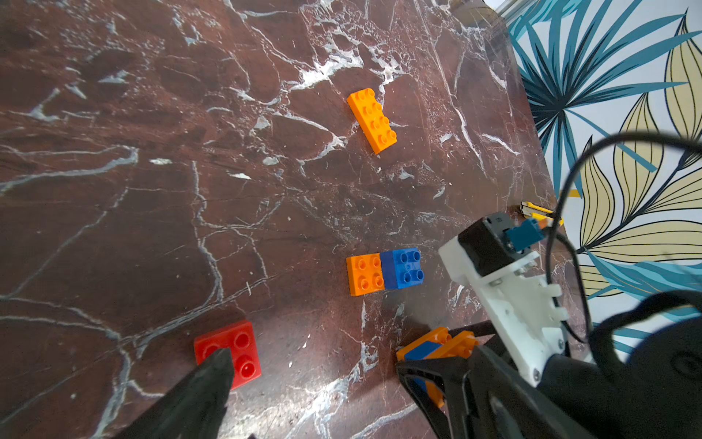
- the red square plastic brick side relative to gripper (left/right): Left.
- the red square plastic brick depth: 145mm.
